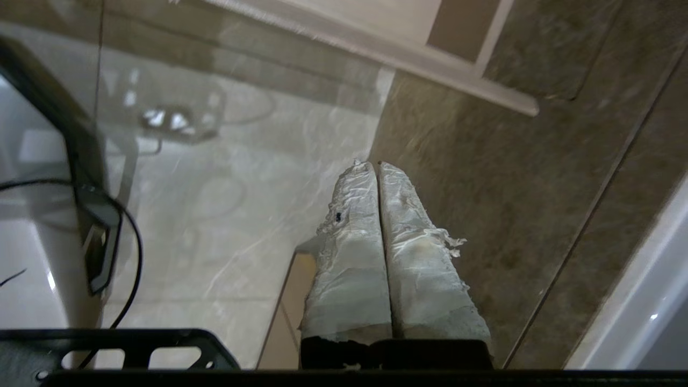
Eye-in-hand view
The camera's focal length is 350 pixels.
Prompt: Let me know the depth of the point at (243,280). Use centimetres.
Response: 88.0

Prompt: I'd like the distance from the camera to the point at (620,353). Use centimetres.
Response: 40.1

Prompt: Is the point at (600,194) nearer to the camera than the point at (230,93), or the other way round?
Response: point at (600,194)

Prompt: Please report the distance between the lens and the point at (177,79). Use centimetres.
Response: 60.4

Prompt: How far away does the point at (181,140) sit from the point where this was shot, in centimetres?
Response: 66.0

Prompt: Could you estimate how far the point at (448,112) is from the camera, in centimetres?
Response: 62.6

